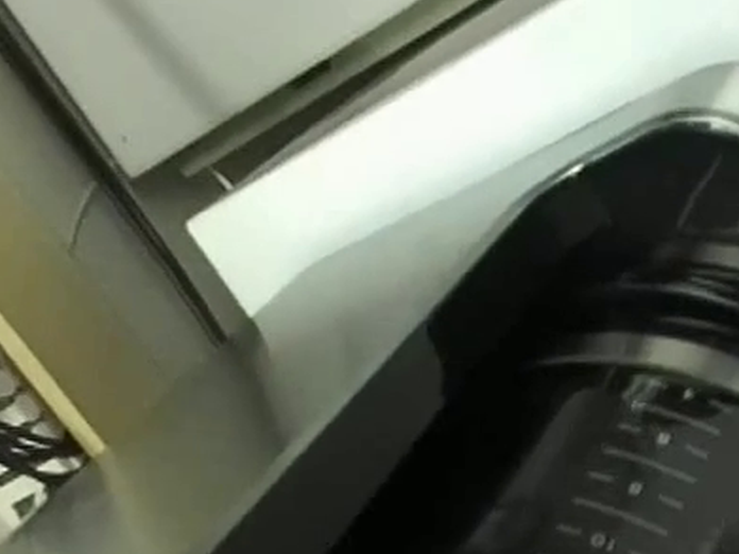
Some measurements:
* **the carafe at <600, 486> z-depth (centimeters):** 28.6
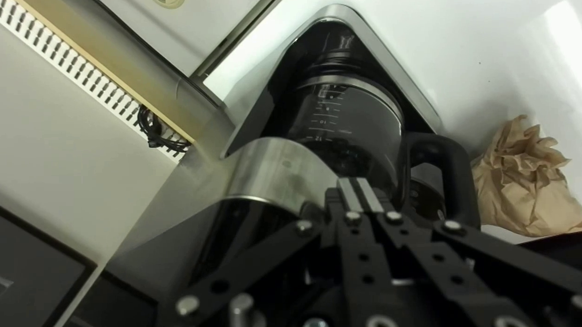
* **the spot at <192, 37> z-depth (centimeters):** 53.8
